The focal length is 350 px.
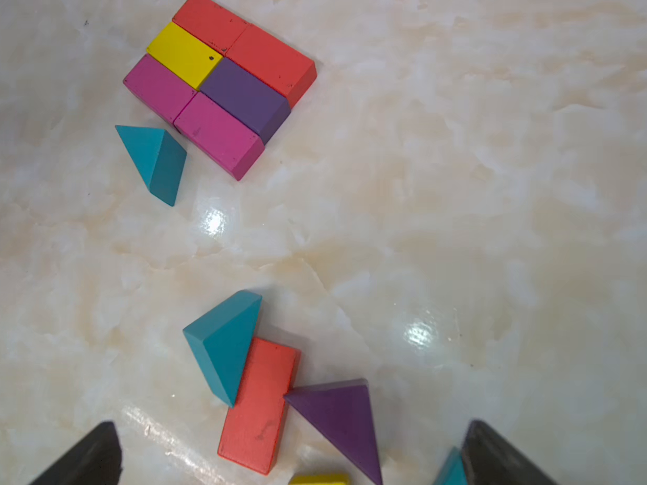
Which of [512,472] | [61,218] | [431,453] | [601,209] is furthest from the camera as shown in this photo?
[61,218]

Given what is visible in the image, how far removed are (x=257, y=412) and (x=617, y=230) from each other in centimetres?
21.1

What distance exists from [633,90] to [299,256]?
212 millimetres

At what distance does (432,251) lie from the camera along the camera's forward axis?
0.687 feet

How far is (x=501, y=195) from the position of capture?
0.214 metres

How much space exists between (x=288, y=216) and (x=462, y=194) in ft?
0.344

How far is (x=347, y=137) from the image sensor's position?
234 mm

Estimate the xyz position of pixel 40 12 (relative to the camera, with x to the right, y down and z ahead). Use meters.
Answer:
(-0.263, -0.199, 0.302)

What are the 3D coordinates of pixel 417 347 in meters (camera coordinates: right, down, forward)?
(0.050, 0.053, 0.197)

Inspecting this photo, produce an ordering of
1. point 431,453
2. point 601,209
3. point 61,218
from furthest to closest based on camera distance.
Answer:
point 61,218 → point 601,209 → point 431,453

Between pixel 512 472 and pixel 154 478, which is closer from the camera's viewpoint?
pixel 512 472

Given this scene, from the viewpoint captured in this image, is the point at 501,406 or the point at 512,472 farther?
the point at 501,406

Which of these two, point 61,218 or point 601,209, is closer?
point 601,209

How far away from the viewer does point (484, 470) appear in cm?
8.7

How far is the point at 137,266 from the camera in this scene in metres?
0.228

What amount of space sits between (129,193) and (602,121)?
30.2cm

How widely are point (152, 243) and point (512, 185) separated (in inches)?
8.97

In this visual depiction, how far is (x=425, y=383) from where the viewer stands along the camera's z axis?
0.192 meters

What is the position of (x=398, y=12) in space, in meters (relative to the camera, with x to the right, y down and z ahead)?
(0.051, -0.150, 0.254)

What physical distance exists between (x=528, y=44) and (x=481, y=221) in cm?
11.5

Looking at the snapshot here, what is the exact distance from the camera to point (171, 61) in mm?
250

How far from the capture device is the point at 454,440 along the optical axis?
0.184 m

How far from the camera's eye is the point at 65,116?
268 mm
